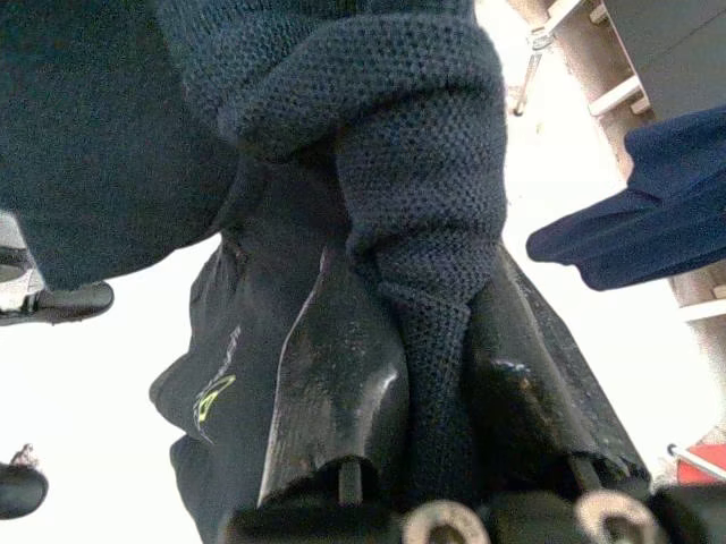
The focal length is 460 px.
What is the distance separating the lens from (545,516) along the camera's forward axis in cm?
5.8

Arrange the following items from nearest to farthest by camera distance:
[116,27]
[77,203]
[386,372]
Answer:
[386,372] → [116,27] → [77,203]

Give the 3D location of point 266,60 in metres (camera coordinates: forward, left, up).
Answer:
(0.060, 0.013, 0.027)

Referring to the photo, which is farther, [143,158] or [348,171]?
[143,158]

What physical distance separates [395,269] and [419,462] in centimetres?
2.6

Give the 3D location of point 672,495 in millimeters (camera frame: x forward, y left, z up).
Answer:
(59, -40, -30)

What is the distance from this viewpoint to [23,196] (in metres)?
0.118

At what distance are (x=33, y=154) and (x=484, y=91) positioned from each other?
0.110m

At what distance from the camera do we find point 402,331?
0.198ft

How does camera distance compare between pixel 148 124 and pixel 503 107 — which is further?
pixel 148 124

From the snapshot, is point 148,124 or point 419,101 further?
point 148,124

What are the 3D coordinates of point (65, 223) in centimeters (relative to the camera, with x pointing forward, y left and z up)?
(12.4, 8.1, 1.2)

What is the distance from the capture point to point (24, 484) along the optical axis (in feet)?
1.927

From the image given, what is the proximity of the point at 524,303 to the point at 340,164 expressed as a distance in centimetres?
3.2

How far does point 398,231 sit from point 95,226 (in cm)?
10.2

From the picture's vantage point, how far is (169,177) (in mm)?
114

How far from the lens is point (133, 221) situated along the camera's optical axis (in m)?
0.125

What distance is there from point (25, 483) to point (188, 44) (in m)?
0.738

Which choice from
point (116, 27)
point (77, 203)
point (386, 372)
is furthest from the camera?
point (77, 203)

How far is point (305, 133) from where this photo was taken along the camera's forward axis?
0.060 m

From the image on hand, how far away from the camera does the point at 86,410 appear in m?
0.654

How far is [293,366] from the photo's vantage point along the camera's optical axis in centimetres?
6.1
